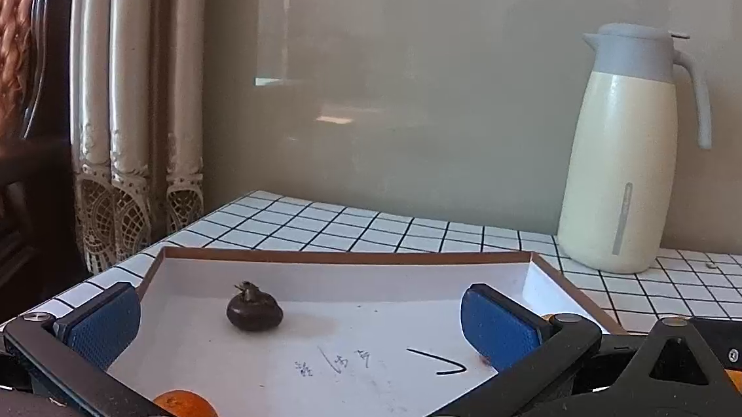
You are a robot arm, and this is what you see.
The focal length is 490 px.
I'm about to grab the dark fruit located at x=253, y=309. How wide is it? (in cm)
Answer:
Around 4 cm
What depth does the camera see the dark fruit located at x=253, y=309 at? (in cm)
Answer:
Around 35 cm
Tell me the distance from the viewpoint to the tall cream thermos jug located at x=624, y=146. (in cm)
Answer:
Around 44 cm
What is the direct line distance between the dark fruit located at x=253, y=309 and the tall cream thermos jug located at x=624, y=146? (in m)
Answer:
Around 0.41 m
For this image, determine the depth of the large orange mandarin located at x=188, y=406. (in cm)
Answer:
Around 23 cm
